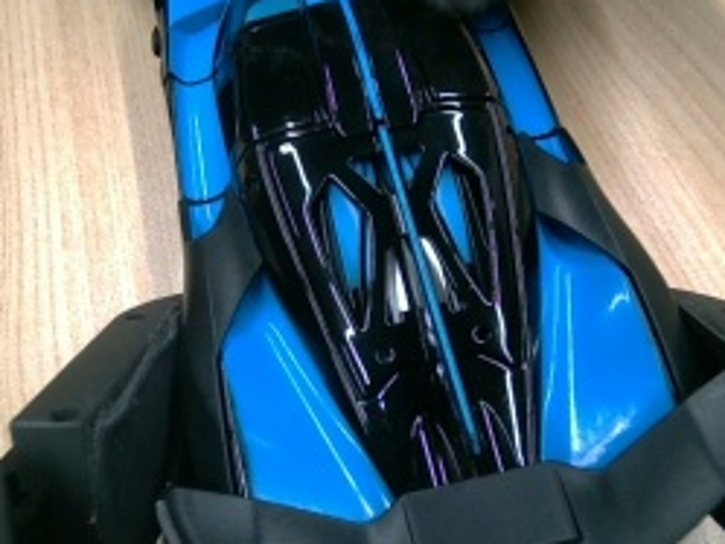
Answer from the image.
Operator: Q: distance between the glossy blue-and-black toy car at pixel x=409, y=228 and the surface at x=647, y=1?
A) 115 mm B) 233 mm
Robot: A
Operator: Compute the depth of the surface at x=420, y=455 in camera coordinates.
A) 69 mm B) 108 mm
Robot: A
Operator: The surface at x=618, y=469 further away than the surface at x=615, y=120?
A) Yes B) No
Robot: B
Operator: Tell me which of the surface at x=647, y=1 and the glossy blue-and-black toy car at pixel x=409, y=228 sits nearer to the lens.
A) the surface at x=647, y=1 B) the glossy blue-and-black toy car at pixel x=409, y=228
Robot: B
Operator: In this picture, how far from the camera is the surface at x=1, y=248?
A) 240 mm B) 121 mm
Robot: B
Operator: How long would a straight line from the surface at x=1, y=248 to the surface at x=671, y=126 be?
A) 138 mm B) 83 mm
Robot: A
